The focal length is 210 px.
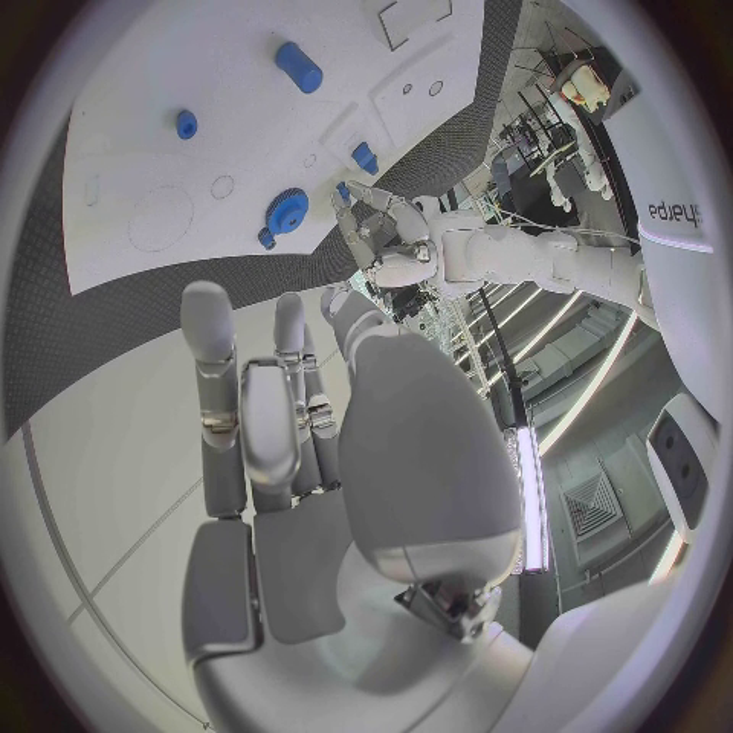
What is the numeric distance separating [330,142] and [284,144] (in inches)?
2.18

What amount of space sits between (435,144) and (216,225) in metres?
0.385

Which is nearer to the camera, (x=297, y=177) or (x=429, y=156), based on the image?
(x=297, y=177)

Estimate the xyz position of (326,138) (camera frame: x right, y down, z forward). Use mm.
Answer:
(-36, -198, 169)

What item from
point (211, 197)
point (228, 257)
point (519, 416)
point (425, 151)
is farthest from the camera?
point (519, 416)

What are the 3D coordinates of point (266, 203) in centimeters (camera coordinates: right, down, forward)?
(-11.2, -15.7, 20.4)

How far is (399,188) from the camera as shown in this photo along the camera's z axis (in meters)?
0.384

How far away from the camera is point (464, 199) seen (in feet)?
6.985

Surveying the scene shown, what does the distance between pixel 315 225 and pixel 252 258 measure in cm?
11.8

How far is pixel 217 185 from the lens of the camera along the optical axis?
0.136m

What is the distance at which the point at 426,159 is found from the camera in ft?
1.059

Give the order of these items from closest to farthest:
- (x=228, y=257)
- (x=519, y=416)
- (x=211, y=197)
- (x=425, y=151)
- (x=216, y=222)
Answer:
(x=211, y=197), (x=216, y=222), (x=228, y=257), (x=425, y=151), (x=519, y=416)

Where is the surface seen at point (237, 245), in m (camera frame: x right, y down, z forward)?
(-0.163, -0.130, 0.228)

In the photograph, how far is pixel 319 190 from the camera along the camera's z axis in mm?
247

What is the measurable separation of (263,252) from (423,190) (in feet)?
1.406

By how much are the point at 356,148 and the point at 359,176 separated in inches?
2.74

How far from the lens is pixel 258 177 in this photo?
164 mm

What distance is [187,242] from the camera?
15.9cm

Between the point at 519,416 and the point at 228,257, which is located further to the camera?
the point at 519,416

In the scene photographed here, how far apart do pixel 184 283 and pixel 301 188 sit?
185 mm

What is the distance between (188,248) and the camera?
167 mm

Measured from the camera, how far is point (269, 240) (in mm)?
243

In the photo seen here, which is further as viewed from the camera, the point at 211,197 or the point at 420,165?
the point at 420,165
